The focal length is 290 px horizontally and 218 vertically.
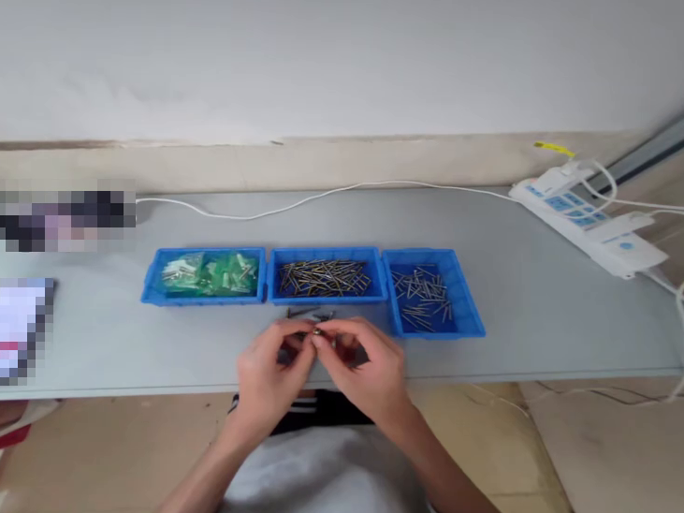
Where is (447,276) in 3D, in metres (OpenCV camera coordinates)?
(0.141, 0.035, 0.424)

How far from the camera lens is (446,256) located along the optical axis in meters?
0.419

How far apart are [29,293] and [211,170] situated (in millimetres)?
354

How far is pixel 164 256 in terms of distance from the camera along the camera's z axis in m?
0.367

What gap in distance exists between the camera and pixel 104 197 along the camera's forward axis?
393 millimetres

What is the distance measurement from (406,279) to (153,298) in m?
0.335

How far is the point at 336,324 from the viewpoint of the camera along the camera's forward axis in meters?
0.318

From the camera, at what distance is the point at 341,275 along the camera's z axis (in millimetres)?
415

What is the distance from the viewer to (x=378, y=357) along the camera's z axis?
299mm

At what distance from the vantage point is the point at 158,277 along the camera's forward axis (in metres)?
0.358

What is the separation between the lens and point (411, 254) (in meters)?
0.416

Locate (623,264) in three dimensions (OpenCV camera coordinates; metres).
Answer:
(0.404, 0.013, 0.481)

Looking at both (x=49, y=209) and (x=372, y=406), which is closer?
(x=372, y=406)

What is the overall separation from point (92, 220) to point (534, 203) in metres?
0.700

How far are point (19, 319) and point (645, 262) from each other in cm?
89.8

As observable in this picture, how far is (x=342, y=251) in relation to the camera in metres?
0.415

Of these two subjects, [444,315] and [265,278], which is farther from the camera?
[444,315]

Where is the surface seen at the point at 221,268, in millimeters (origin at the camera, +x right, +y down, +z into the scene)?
(-159, 21, 370)

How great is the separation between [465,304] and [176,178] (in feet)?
1.610

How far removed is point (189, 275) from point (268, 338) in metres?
0.158

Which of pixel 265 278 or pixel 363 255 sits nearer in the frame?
pixel 265 278
